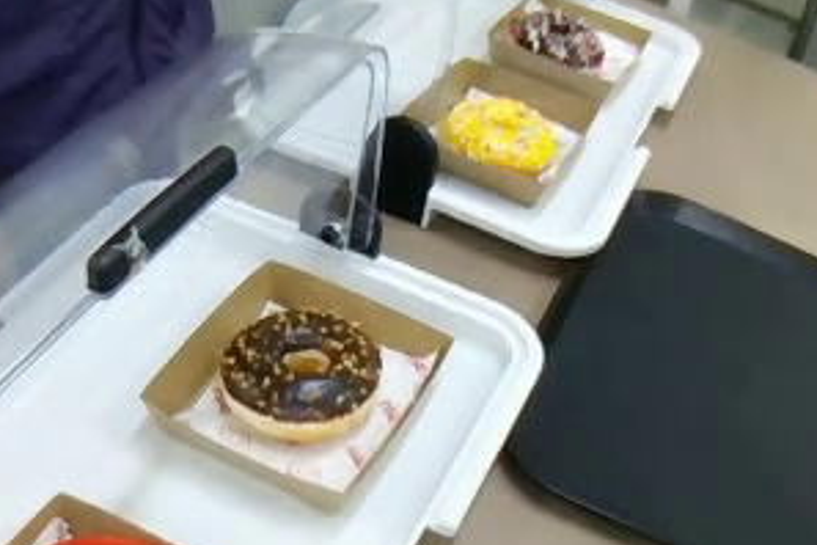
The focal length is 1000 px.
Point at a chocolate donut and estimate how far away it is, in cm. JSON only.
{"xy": [301, 372], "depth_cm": 56.9}
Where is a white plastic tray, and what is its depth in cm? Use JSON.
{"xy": [56, 433], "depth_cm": 54.6}
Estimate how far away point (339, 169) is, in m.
0.612
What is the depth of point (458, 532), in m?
0.537
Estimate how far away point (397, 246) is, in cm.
70.4
